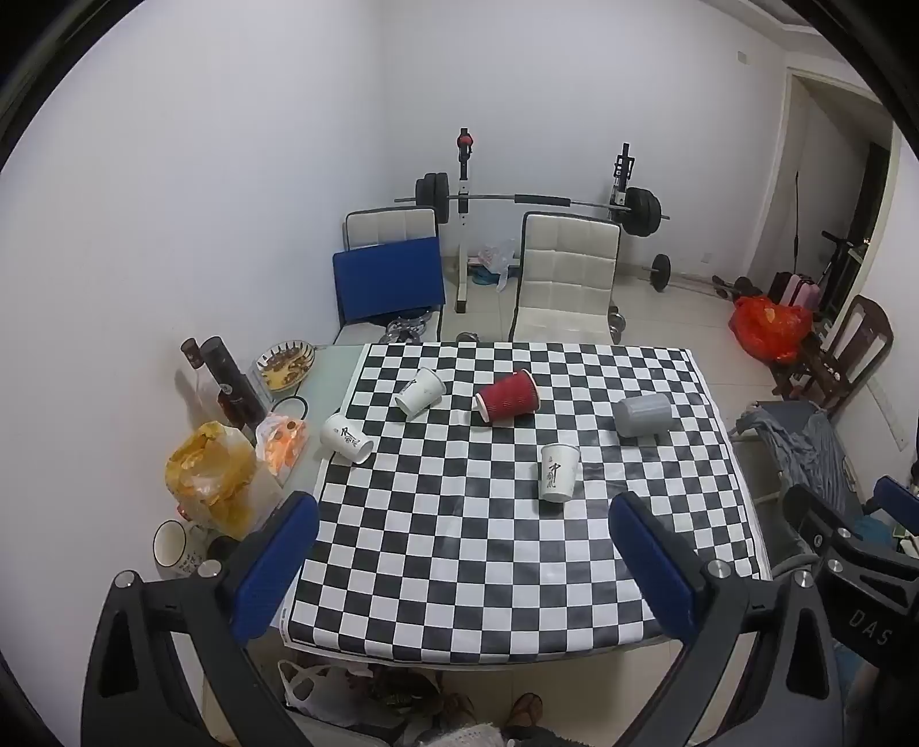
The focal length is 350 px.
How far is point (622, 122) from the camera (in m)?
1.67
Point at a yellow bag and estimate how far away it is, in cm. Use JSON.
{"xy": [210, 477], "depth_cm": 38.4}
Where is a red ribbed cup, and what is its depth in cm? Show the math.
Location: (507, 398)
Edges: (476, 408), (536, 388)
Span in the image = √((536 - 476)² + (408 - 388)²) = 63 px
True span ≈ 12.4 cm
Depth = focal length × true span / span in the image = 350 × 12.4 / 63 = 68.9 cm
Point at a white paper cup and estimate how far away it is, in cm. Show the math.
Location: (421, 391)
Edges: (400, 408), (439, 378)
Span in the image = √((439 - 400)² + (408 - 378)²) = 49 px
True span ≈ 10.2 cm
Depth = focal length × true span / span in the image = 350 × 10.2 / 49 = 72.9 cm
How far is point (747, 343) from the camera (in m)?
1.93
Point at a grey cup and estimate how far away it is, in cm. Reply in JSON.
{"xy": [644, 415], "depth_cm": 63.6}
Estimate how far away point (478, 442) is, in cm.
69.7
